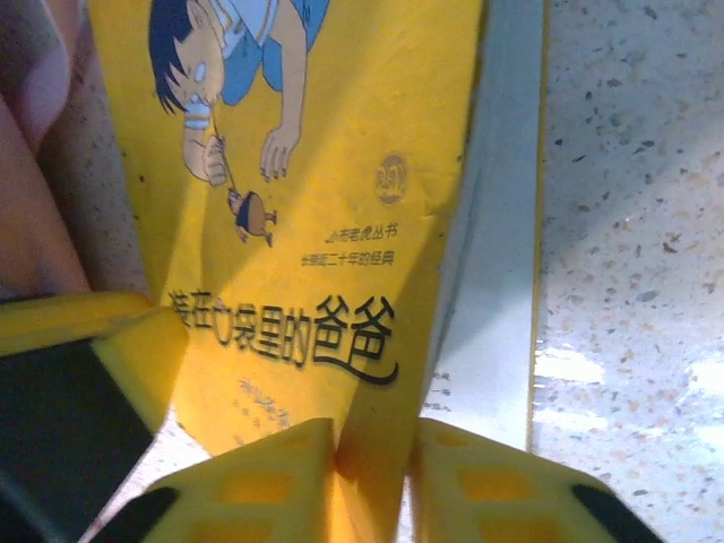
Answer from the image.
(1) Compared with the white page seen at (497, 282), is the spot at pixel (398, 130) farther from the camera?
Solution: no
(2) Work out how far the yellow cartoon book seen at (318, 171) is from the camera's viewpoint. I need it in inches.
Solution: 4.4 in
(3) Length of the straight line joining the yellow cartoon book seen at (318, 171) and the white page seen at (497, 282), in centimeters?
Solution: 5.8 cm
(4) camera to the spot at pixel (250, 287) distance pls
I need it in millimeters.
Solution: 133 mm
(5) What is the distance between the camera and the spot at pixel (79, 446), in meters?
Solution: 0.115 m
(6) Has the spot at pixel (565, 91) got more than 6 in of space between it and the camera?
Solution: no
